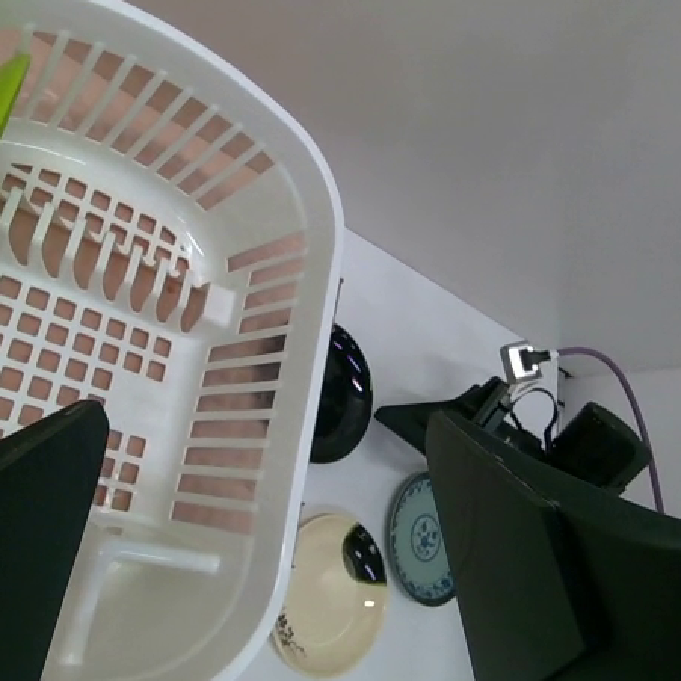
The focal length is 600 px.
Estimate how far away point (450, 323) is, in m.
0.79
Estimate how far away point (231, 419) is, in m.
0.45
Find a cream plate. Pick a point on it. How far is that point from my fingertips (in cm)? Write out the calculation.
Where the fingertips would meet: pixel (262, 416), depth: about 14.9 cm
Cream plate: pixel (332, 616), depth: about 58.8 cm
Ahead = object depth - fingertip depth = 58.8 - 14.9 = 43.9 cm
Right of the fingertips: about 5.2 cm
Down from the fingertips: about 24.9 cm
Straight-line distance = sqrt(ahead^2 + right^2 + down^2) = sqrt(43.9^2 + 5.2^2 + 24.9^2) = 50.7 cm
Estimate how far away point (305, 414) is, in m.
0.40
